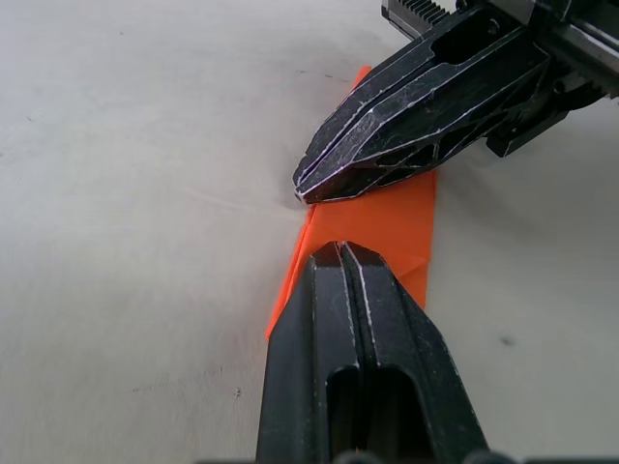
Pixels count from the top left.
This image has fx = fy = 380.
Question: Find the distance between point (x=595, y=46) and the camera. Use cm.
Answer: 8.9 centimetres.

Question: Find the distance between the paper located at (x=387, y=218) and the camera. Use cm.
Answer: 11.5 centimetres.

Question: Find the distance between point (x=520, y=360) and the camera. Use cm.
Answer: 10.4 centimetres.

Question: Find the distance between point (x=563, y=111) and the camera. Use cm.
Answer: 12.1 centimetres.

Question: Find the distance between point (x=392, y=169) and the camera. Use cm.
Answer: 11.1 centimetres.

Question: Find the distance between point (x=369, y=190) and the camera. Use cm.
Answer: 11.8 centimetres.

